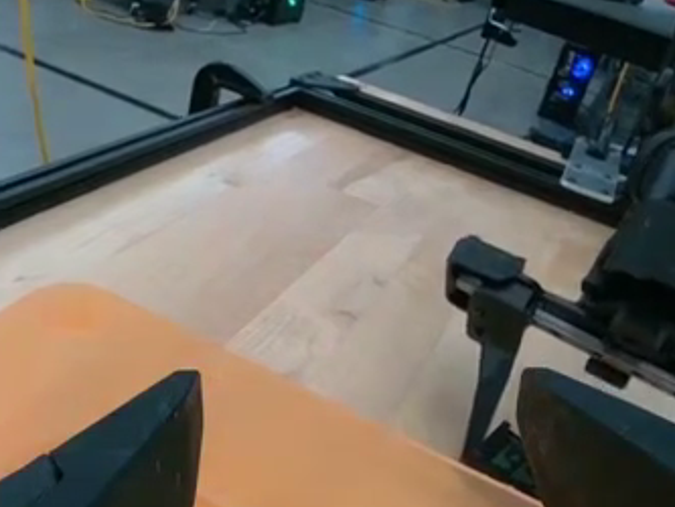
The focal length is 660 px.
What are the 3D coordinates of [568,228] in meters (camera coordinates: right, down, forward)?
(0.203, -0.022, 0.591)

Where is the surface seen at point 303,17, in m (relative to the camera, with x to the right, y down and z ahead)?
(-0.283, -1.885, 5.304)

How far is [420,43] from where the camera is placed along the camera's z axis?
207.99 inches

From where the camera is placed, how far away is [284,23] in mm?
5089

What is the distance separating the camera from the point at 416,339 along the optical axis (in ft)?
1.272

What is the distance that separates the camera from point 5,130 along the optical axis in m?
2.453

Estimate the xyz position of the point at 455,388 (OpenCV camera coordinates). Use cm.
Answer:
(6.3, 7.3, 35.6)

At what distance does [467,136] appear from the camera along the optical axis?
27.60 inches

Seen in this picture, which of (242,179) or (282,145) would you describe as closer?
(242,179)

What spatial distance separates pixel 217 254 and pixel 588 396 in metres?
0.341

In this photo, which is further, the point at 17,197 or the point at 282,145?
the point at 282,145

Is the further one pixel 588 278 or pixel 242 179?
pixel 242 179

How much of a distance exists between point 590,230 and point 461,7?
20.202 ft

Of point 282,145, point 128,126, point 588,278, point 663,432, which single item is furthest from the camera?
point 128,126

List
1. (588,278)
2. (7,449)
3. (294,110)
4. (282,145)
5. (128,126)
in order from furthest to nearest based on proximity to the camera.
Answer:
(128,126) > (294,110) > (282,145) > (588,278) > (7,449)

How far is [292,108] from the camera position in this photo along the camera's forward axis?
697 mm

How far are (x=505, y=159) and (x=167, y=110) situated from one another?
256.6cm

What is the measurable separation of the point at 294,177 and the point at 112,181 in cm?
15.2

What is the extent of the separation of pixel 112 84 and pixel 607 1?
264.7 centimetres

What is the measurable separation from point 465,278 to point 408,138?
1.221 feet

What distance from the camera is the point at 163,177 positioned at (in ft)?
1.610

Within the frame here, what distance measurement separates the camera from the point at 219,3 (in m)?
4.839

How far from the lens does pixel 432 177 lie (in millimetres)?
623
